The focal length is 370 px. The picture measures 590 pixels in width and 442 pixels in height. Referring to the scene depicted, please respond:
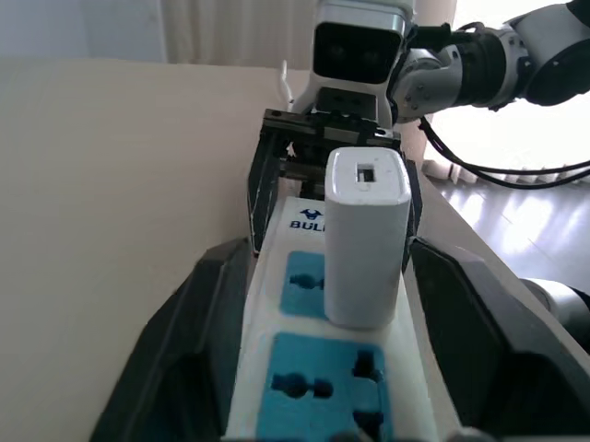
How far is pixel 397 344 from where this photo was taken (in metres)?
0.101

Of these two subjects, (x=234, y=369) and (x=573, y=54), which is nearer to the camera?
(x=234, y=369)

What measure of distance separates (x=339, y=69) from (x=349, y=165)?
10.6 cm

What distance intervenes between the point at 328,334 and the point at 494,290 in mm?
47

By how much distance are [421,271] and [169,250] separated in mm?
140

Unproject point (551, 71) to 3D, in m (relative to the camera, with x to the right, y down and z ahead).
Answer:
(0.185, -0.108, 0.254)

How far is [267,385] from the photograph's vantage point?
9.1 centimetres

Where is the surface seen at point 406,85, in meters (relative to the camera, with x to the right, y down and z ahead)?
(0.082, -0.100, 0.262)

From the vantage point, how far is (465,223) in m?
0.246

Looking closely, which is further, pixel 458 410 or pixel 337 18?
pixel 337 18

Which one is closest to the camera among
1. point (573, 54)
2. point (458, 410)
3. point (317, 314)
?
point (458, 410)

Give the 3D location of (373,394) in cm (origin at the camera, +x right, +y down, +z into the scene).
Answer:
(2.0, 4.2, 8.8)

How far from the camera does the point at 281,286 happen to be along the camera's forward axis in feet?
0.392

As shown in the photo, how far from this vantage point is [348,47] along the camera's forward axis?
0.565 ft

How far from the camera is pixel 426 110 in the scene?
11.18 inches

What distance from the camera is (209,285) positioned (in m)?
0.074

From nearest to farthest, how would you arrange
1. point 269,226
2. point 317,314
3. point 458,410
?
point 458,410 < point 317,314 < point 269,226

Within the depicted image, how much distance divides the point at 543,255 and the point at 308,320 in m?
1.659

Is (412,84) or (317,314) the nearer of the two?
(317,314)

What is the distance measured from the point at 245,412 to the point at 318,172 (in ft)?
0.499

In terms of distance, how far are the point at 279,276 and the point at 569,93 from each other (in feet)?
0.926

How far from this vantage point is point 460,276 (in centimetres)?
7.6

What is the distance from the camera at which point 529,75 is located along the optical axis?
0.262m
